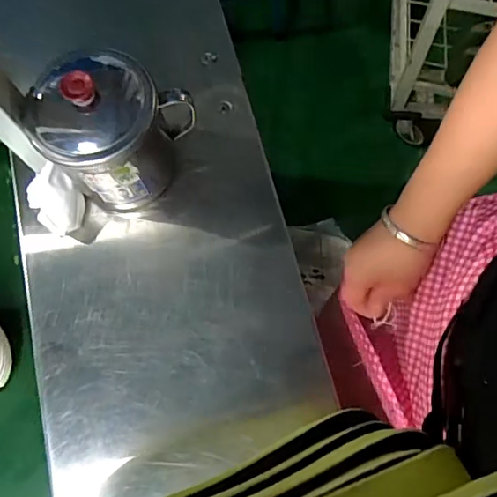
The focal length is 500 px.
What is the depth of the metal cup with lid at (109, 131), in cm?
40.5
